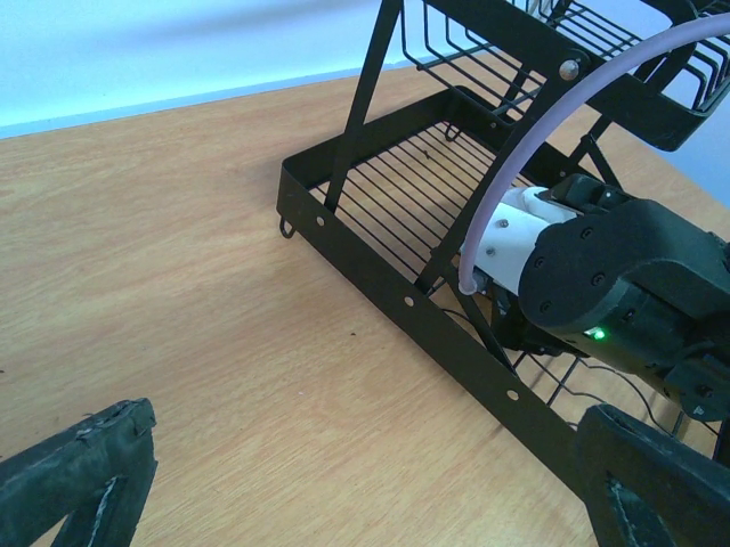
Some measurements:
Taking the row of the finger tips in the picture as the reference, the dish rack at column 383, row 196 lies above it.
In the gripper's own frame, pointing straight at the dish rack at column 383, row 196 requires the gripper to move down.
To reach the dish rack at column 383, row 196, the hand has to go right.
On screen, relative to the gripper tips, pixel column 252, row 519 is lower.
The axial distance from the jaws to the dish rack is 0.390 metres.
